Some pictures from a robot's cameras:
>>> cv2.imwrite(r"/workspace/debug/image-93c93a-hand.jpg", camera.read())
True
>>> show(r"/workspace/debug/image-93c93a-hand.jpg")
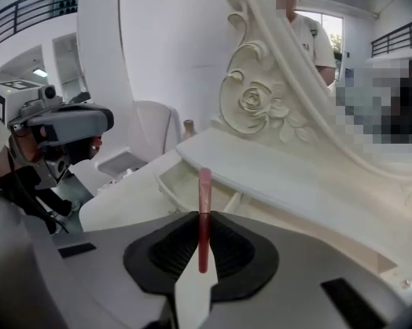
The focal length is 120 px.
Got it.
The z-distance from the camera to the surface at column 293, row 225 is twenty centimetres.
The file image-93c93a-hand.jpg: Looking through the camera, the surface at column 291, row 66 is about twelve centimetres away.
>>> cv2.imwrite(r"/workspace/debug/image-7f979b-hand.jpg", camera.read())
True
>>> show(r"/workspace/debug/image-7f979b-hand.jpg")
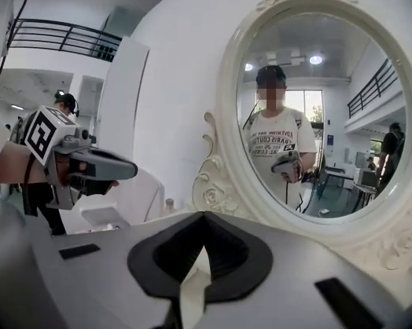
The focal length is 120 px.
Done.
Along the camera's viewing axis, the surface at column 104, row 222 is sixty-eight centimetres out.
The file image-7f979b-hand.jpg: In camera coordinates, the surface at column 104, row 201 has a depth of seventy-three centimetres.
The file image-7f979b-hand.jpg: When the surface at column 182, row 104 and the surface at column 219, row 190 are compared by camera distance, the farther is the surface at column 182, row 104.
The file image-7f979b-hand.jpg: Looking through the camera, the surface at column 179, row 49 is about forty-five centimetres away.
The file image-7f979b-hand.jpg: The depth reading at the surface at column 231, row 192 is thirty centimetres.
